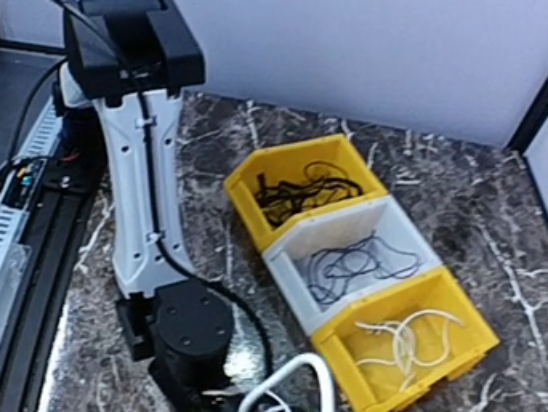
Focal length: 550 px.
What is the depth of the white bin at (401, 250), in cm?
69.8
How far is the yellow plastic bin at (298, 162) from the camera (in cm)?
76.3
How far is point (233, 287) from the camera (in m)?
0.647
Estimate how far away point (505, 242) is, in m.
0.826
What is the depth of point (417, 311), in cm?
68.0
